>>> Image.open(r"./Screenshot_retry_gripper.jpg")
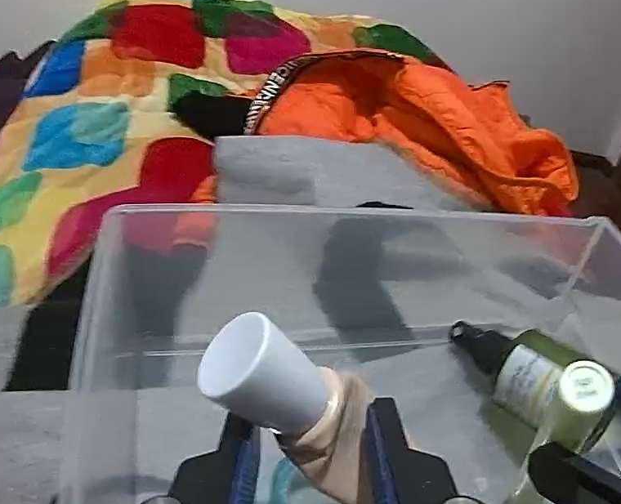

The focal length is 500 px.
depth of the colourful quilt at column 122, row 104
About 60.6 cm.

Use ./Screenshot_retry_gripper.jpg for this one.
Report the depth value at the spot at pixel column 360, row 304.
Roughly 24.9 cm from the viewpoint.

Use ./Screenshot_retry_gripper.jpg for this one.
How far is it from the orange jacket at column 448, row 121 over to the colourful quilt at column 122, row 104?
About 40.9 cm, straight-line.

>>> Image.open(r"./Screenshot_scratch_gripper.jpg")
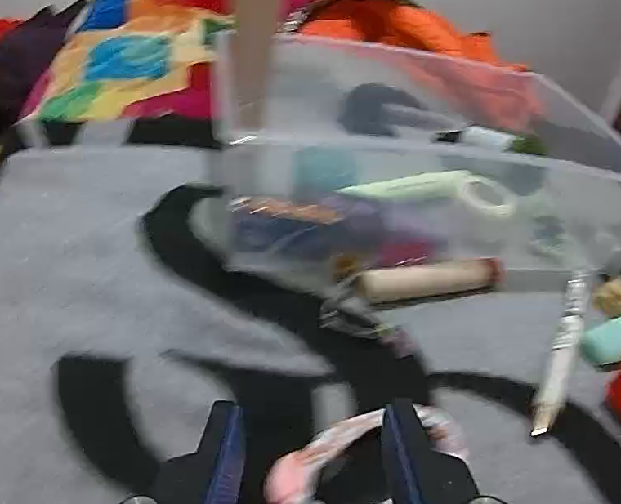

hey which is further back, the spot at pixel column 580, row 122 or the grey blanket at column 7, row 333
The spot at pixel column 580, row 122.

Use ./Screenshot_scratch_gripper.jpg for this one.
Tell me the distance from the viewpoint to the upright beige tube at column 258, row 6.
The upright beige tube at column 258, row 6 sits about 22.4 cm away.

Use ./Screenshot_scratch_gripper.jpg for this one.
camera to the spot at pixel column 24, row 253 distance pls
Its depth is about 21.7 cm.

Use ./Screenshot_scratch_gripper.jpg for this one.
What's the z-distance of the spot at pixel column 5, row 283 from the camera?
I'd estimate 20.1 cm.

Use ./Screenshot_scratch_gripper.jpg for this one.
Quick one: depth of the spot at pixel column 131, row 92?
59.0 cm.

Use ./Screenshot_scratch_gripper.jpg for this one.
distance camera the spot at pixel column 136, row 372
Looks like 17.7 cm.

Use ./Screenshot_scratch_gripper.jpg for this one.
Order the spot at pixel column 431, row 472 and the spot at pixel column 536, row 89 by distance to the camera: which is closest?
The spot at pixel column 431, row 472 is in front.

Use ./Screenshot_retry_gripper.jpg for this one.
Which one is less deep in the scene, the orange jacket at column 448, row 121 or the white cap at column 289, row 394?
The white cap is closer.

